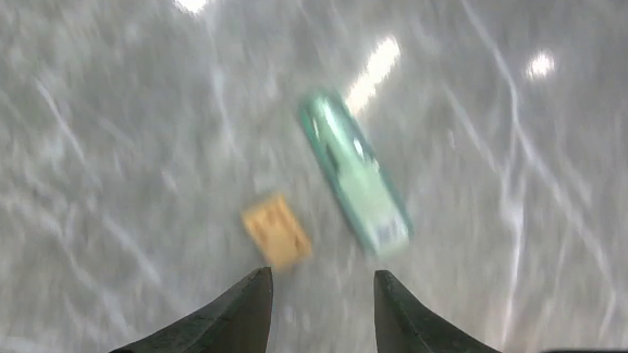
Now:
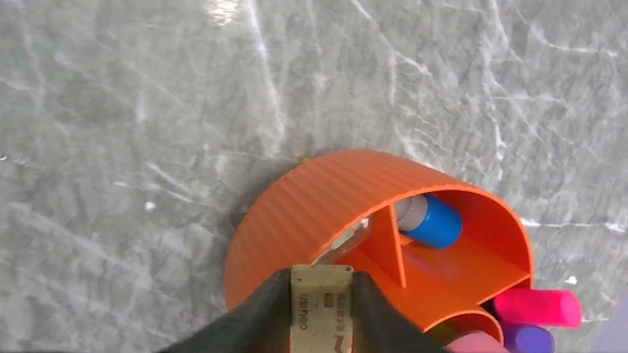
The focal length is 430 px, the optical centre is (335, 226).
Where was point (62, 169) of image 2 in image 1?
[330, 334]
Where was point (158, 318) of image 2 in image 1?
out of view
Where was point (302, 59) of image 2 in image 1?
[541, 289]
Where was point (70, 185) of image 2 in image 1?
[329, 347]
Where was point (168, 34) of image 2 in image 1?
[451, 254]
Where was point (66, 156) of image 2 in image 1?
[338, 325]
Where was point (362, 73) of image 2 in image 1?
[584, 308]
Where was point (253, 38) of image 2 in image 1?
[510, 268]
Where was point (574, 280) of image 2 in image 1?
out of view
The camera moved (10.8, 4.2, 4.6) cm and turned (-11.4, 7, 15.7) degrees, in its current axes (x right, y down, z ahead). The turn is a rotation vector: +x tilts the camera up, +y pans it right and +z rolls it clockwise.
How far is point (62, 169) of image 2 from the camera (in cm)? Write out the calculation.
Same point in image 1: (330, 334)
Lens distortion: small
With the camera's turn undone = (330, 334) rotated by (11.4, -7, -15.7) degrees = (296, 252)
Parallax in x = 296 - 62 = 234 px
Pixels from centre = 296 - 335 = -39 px
Depth = (focal length × move right - pixels from centre × move ahead) / parallax = (430 × 10.8 - (-39) × 4.6) / 234 = (4644 - (-179.4)) / 234 = 4823.4 / 234 = 20.6 cm
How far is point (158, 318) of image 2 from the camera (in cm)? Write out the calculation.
Same point in image 1: out of view, so can't triangulate
Depth ≈ 25.3 cm
